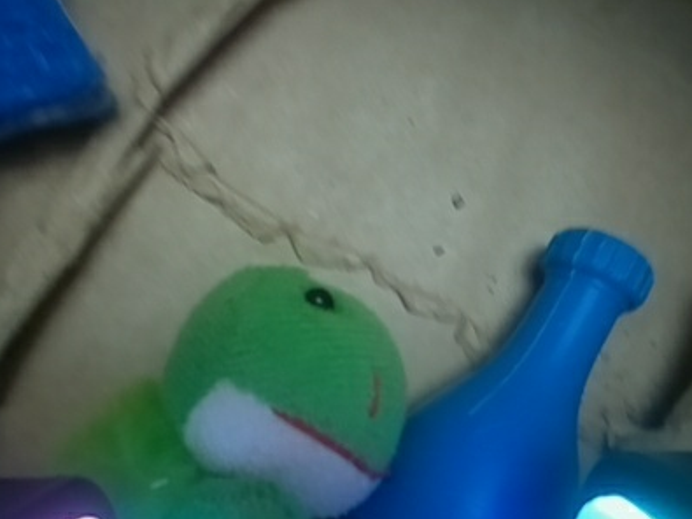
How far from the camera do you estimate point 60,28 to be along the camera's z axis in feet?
0.253

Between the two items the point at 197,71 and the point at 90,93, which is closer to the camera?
the point at 90,93

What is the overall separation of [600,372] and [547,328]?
19 millimetres

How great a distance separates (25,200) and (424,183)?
0.067 metres

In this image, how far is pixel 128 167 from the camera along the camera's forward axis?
3.62 inches

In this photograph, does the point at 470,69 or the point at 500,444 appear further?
the point at 470,69

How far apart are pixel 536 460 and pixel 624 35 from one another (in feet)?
0.252

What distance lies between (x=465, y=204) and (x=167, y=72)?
0.054m

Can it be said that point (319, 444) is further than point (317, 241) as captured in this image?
No

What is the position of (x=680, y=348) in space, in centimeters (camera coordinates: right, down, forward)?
(6.1, 1.6, 10.4)

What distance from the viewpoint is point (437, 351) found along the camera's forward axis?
0.326 feet

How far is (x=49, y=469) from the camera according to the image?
0.291ft

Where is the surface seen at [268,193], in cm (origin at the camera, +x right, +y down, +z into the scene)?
(-1.3, -1.1, 9.8)

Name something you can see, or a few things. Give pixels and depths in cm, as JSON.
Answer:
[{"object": "blue bottle", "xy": [463, 512], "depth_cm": 7.6}, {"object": "green animal", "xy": [263, 444], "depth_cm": 7.1}]

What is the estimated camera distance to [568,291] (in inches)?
3.66

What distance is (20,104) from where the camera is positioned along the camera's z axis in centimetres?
7.5

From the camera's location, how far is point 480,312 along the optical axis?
101 millimetres

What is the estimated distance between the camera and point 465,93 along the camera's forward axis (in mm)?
105
